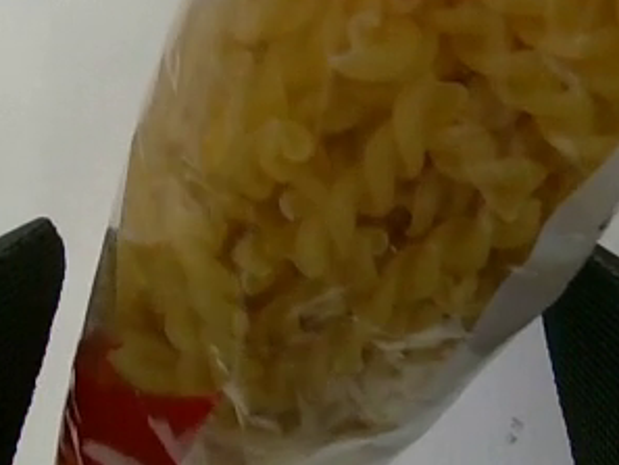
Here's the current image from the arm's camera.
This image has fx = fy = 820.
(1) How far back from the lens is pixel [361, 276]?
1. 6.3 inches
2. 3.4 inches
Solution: 2
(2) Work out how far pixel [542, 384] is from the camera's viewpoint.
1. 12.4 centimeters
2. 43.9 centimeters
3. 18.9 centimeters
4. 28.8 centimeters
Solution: 4
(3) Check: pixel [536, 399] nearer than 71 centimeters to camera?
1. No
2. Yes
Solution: 2
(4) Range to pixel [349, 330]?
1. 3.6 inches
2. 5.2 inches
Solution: 1
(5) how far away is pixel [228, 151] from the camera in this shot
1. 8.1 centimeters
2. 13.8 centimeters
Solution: 1
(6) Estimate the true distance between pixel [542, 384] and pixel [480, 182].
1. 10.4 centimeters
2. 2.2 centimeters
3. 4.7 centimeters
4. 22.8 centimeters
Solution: 4
